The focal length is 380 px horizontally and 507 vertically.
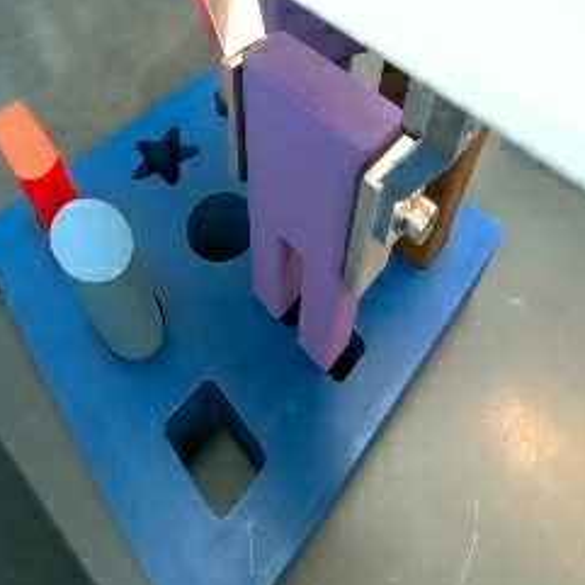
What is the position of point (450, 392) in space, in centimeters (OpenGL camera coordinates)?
(9.8, -4.6, -23.9)

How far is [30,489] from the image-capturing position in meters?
0.206

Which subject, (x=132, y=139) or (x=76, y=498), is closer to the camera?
(x=76, y=498)

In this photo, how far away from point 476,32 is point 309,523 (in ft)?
0.468

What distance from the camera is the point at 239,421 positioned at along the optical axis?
0.186 m

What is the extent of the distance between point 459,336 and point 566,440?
7.2 centimetres

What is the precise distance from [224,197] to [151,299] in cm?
8.4

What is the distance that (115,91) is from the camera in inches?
12.27

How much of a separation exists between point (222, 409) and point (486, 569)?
0.490 feet

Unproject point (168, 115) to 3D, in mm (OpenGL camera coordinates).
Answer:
(-91, 98, -275)

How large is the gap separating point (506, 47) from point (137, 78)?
0.329 meters

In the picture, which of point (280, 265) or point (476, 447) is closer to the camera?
point (280, 265)

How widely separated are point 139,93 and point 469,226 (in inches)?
10.89

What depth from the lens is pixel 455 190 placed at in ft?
0.598

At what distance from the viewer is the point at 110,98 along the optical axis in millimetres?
309

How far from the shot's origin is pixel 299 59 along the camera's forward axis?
5.20 inches

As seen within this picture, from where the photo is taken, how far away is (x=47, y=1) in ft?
0.916

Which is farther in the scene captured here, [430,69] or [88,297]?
[88,297]

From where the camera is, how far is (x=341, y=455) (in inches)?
6.72

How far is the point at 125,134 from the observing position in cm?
26.5

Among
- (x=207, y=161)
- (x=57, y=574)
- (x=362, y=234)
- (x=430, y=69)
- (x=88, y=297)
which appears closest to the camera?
(x=430, y=69)

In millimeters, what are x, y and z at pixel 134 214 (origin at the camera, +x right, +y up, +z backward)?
(-98, 36, -231)

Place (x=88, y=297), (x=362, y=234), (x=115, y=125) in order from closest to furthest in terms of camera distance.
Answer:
1. (x=362, y=234)
2. (x=88, y=297)
3. (x=115, y=125)
